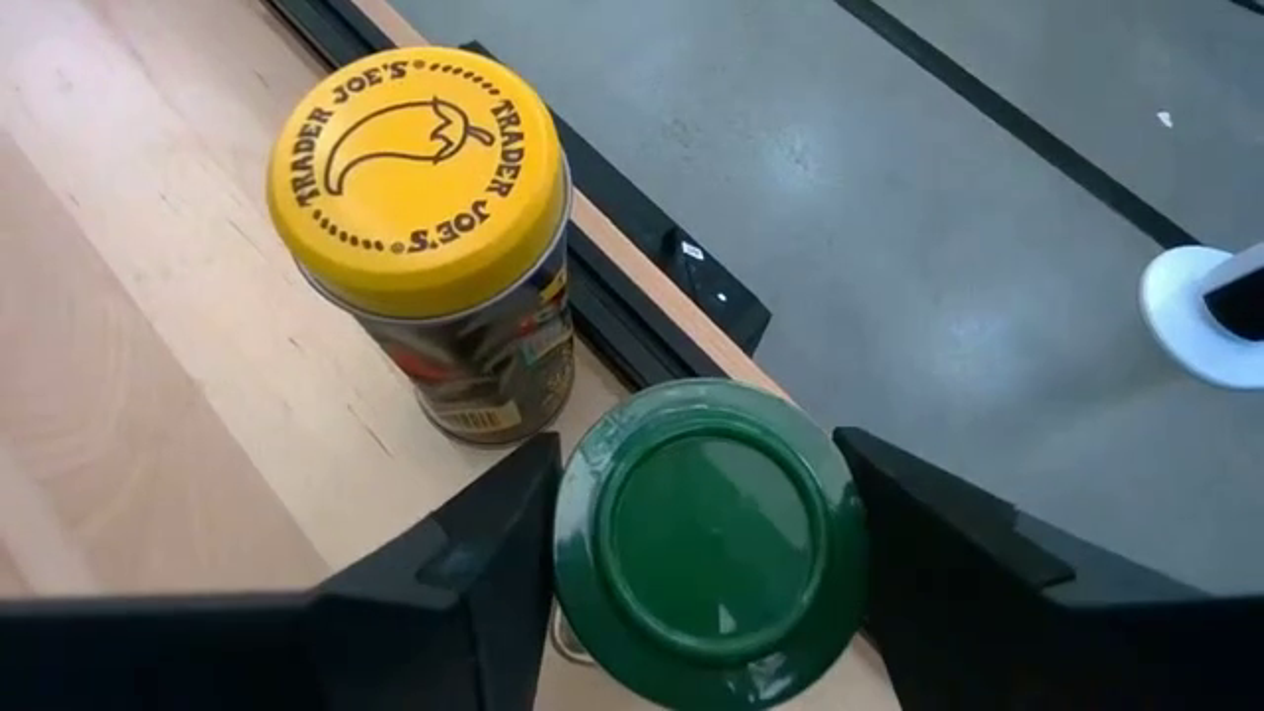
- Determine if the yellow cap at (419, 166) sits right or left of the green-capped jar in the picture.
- Left
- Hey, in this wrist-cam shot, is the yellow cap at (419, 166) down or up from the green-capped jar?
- Up
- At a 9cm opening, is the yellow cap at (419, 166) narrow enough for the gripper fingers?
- Yep
